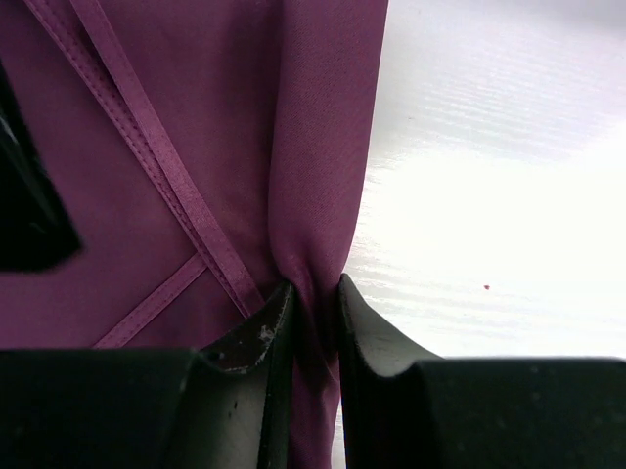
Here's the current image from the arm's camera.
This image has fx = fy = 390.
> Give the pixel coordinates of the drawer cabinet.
not in this picture
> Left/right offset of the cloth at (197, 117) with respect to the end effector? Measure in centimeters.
4.6 cm left
